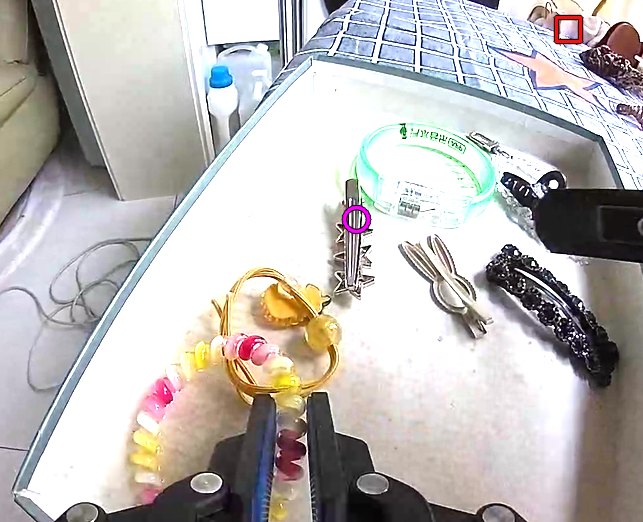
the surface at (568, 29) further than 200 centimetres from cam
No
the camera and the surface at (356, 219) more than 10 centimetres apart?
Yes
